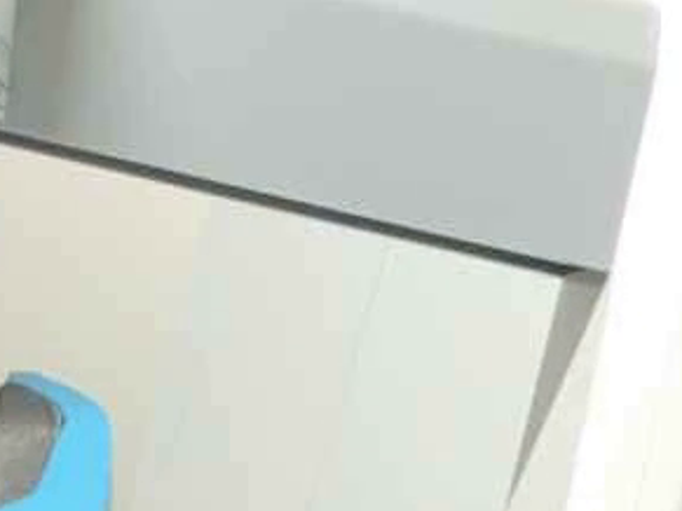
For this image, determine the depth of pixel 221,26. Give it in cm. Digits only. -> 18.6
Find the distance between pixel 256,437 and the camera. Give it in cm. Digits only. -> 40.5
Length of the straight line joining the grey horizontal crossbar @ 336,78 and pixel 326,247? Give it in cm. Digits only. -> 20.3
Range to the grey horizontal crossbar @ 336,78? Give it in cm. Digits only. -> 18.8
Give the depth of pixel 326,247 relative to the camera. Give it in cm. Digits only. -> 38.9
